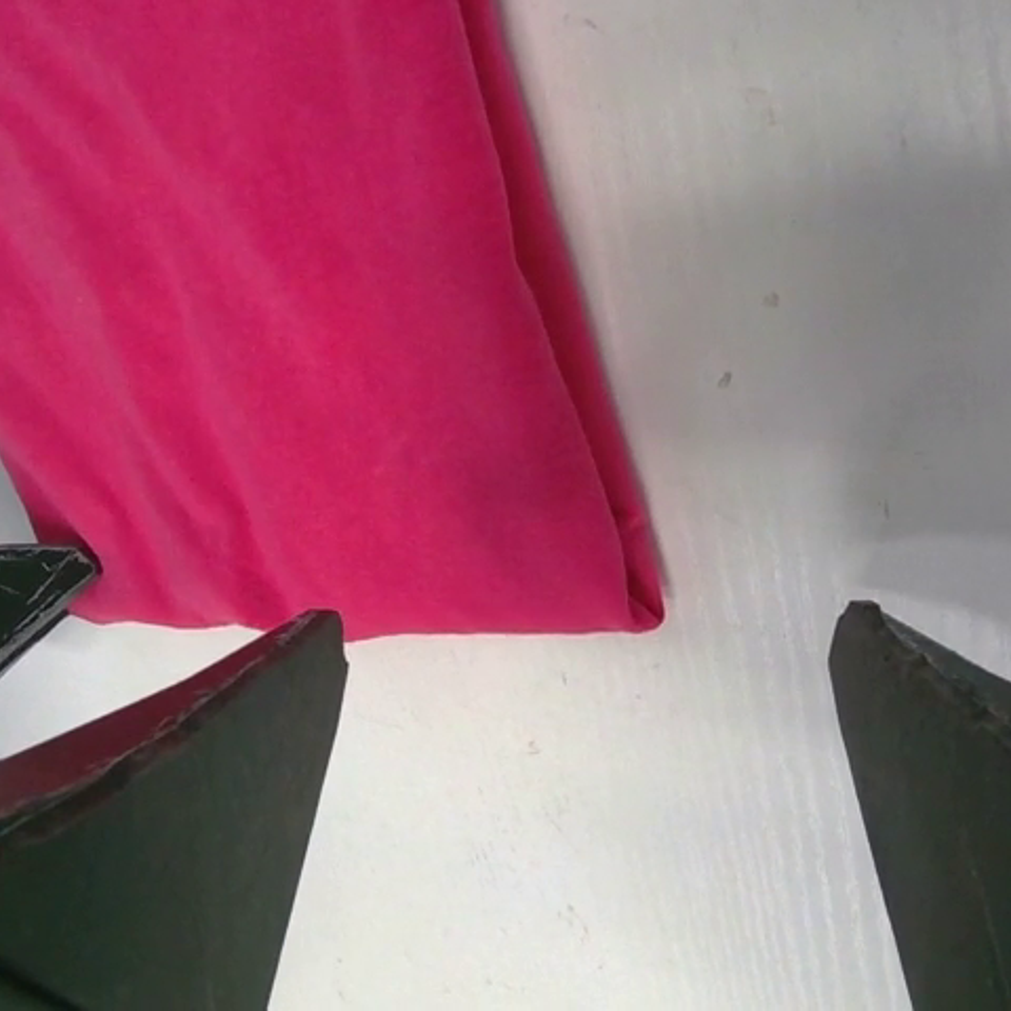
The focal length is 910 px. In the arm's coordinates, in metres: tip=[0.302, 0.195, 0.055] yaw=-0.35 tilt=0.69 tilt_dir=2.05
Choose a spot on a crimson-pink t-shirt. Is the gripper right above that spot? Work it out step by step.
Crimson-pink t-shirt: pixel (211, 222)
Spot straight below the gripper: (680, 521)
Gap right in the picture ≈ -0.111 m
Gap up in the picture ≈ 0.051 m
Picture right, in the arm's axes = (cos(yaw), sin(yaw)) = (cos(-0.35), sin(-0.35)) = (0.939, -0.343)
Picture up, in the arm's axes = (-sin(yaw), cos(yaw)) = (0.343, 0.939)
Move = gap right × picture right + gap up × picture up = -0.111 × (0.939, -0.343) + 0.051 × (0.343, 0.939) = (-0.087, 0.086) m
New position = tip + move = (0.302, 0.195) + (-0.087, 0.086) = (0.215, 0.281) m
Length of the move = √((-0.087)² + 0.086²) = 0.122 m
Lined up (within 0.02 m)? 0.122 ≥ 0.02, so no
